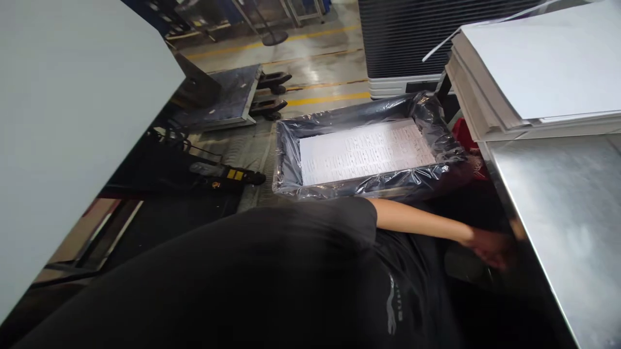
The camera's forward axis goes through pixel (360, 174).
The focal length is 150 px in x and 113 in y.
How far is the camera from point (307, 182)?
56.9cm

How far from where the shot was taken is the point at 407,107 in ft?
1.791

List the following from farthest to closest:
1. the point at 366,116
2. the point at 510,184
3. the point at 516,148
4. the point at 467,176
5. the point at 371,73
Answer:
1. the point at 371,73
2. the point at 366,116
3. the point at 467,176
4. the point at 516,148
5. the point at 510,184

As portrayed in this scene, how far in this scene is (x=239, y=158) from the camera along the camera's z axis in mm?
1398

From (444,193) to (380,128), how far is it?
398mm

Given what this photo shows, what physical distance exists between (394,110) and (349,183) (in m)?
0.378

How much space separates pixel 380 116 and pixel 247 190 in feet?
4.381

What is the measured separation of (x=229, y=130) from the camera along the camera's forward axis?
1.538 m

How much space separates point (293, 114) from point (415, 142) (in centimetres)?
143.2

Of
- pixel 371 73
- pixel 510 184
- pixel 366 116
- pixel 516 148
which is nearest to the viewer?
pixel 510 184

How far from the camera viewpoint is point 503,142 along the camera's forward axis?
1.012 ft

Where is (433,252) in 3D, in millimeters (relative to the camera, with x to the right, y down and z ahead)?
(198, 281, 419)

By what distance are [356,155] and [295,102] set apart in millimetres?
1242

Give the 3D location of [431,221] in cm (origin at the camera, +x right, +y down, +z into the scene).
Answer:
(14.3, 12.5, 31.0)

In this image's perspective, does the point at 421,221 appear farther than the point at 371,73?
No

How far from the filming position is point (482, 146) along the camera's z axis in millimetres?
323

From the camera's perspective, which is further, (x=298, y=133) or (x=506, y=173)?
(x=298, y=133)

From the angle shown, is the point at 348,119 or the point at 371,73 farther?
the point at 371,73

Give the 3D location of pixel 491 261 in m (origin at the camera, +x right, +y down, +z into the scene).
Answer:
(0.304, 0.269, 0.358)

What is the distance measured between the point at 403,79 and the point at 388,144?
557 mm

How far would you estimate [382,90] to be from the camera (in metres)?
0.851

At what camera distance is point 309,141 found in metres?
0.642

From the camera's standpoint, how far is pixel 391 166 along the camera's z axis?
54.6cm
